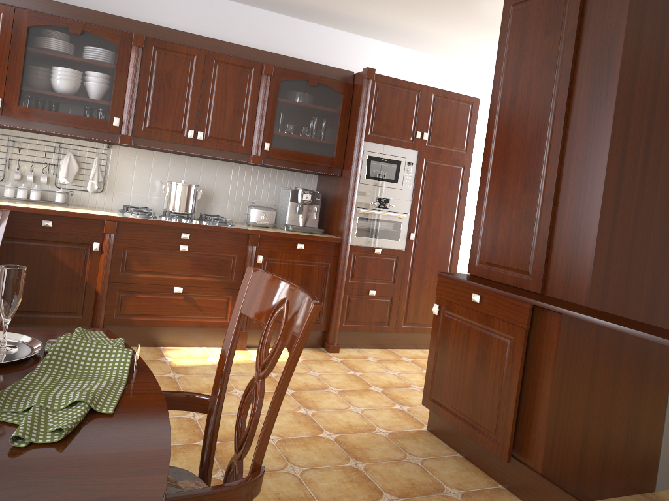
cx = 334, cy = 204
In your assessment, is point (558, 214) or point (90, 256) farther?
point (90, 256)

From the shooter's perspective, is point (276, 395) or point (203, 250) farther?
point (203, 250)

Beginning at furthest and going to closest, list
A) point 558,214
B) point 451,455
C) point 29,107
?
point 29,107, point 451,455, point 558,214

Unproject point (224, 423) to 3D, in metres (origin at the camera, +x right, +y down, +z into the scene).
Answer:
(-0.50, 1.01, 2.65)

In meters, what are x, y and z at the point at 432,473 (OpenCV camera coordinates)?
(0.41, 1.13, 2.42)

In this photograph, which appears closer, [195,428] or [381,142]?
[195,428]

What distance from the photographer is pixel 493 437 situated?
2.40 meters

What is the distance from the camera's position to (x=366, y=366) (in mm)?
3868

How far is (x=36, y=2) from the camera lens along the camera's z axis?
3.37m

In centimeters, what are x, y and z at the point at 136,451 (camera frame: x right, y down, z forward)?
(-24, 30, 71)

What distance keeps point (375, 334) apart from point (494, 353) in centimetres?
197

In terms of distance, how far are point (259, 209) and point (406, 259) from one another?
1.18 meters

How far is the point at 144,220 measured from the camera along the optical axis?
353 centimetres

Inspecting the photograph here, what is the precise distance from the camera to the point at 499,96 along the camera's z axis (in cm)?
286

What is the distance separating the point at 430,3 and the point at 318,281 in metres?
2.03

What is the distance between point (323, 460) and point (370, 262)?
1.99 m

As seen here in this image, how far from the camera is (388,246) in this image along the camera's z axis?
14.2 feet

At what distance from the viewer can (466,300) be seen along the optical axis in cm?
265

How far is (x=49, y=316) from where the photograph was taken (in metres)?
3.39

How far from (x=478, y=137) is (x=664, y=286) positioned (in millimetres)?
3011

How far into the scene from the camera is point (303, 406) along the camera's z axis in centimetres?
298

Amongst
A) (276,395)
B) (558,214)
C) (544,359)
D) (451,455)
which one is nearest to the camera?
(276,395)

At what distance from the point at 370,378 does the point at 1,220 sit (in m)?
2.53
